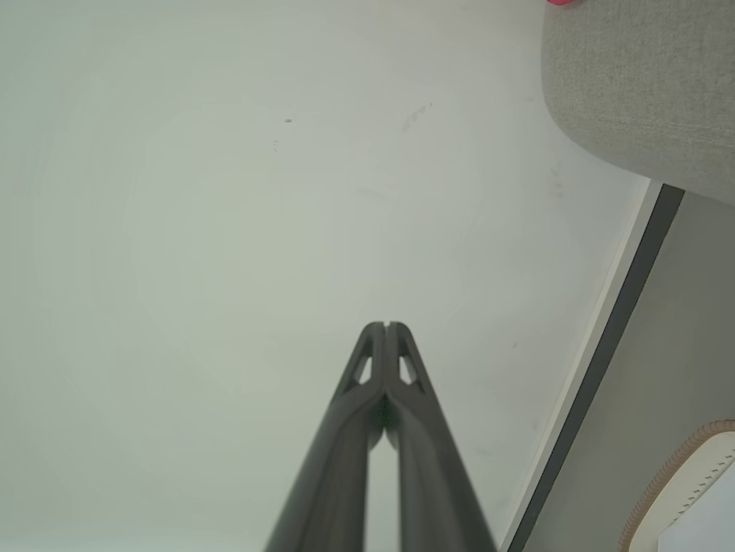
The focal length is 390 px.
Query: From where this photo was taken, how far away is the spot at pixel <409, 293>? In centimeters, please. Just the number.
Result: 61.9
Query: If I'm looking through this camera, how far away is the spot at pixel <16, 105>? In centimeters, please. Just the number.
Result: 52.0
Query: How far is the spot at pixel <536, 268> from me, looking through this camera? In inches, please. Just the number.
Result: 23.6
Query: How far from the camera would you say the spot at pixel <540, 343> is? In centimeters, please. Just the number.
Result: 65.2
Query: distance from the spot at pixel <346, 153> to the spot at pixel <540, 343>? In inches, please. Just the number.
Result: 18.0
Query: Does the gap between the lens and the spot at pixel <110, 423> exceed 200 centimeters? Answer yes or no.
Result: No
